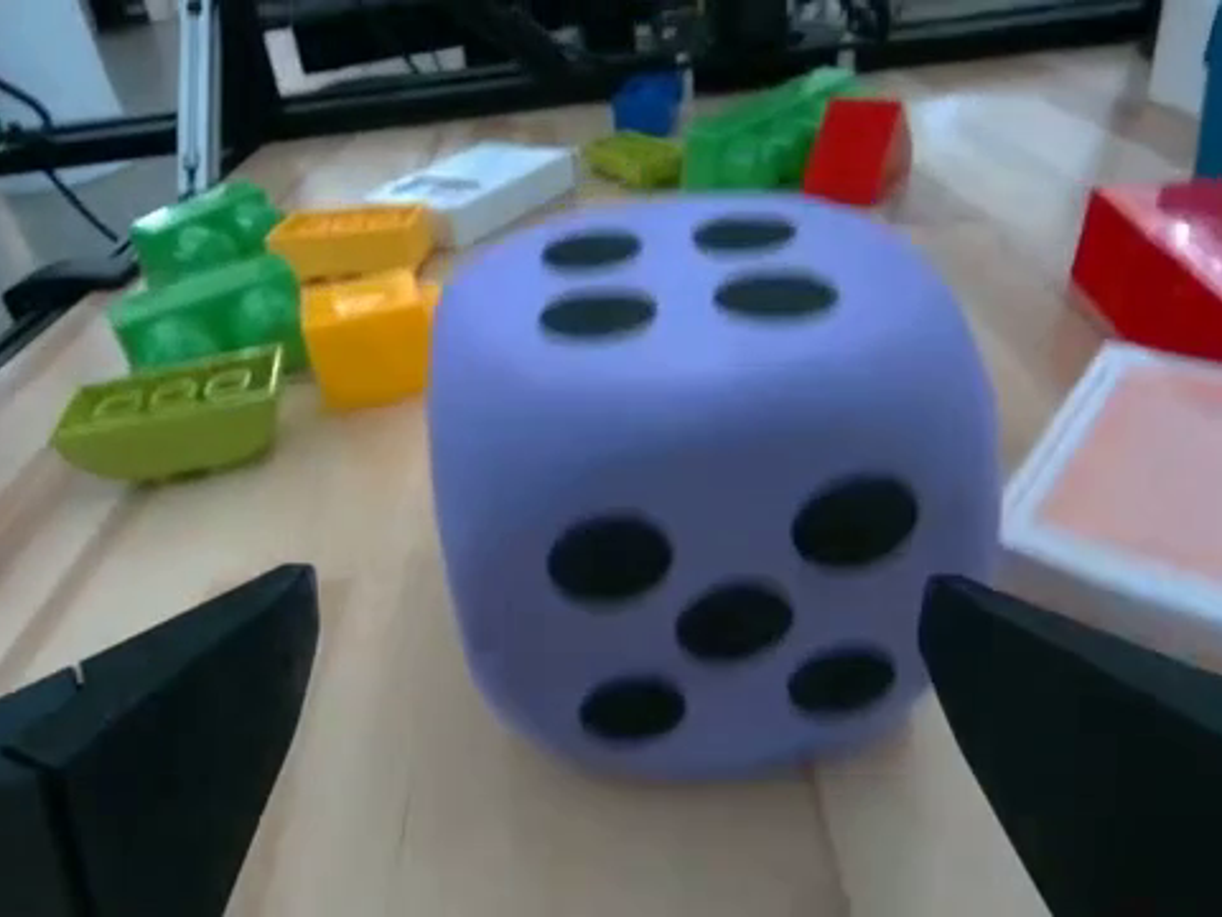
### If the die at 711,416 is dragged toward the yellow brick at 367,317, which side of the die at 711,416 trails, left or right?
right

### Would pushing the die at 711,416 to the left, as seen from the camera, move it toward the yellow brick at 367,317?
yes

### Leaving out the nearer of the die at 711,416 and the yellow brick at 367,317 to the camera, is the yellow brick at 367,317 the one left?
yes

